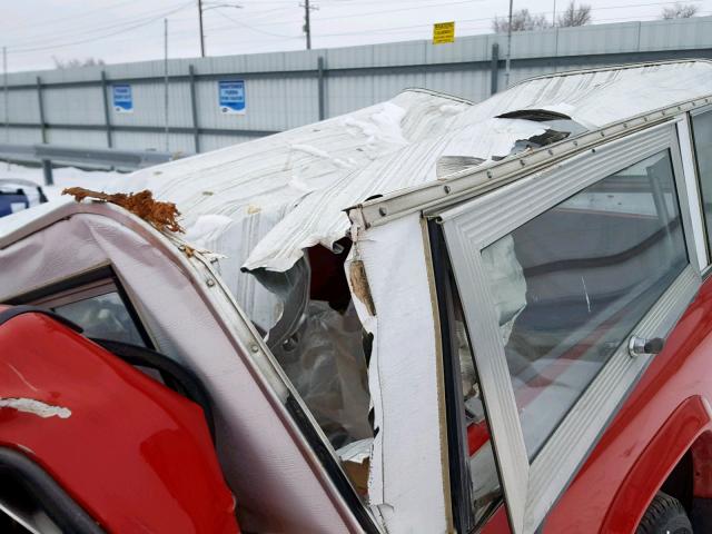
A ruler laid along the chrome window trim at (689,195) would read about 34 centimeters.
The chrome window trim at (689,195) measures 5 centimeters across.
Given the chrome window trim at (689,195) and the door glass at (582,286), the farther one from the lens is the chrome window trim.
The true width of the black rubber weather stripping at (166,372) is 3 centimeters.
